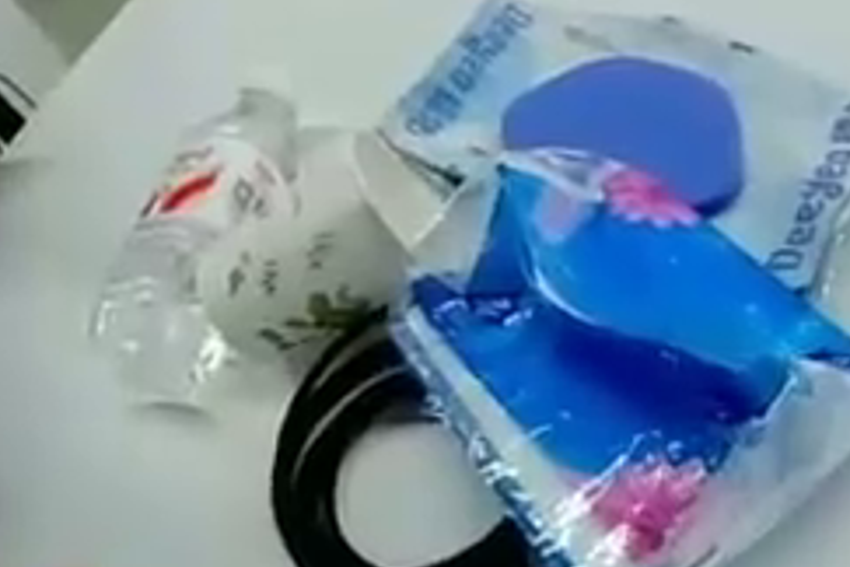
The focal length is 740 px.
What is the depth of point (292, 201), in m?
0.260
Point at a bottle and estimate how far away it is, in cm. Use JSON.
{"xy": [229, 176], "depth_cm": 31.8}
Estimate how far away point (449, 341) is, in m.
0.229
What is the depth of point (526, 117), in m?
0.311
